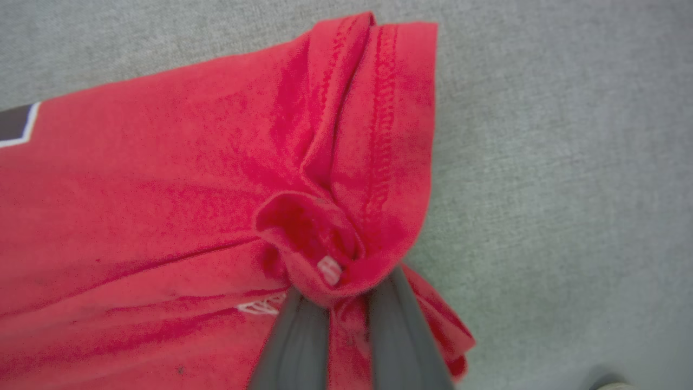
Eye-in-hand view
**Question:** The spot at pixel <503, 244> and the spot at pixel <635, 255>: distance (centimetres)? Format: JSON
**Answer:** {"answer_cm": 6.7}

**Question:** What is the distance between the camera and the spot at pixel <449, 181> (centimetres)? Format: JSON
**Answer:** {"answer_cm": 11.4}

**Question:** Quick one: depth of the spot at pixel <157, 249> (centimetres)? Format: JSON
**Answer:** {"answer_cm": 10.4}

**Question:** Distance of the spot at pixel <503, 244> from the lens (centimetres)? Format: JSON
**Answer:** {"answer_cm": 11.8}

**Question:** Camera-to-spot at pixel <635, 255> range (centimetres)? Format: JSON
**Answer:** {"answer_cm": 11.8}

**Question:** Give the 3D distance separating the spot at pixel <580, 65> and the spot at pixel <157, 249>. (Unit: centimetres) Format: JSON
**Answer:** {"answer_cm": 19.6}

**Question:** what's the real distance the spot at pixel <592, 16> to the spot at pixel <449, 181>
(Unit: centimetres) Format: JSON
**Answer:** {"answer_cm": 10.2}

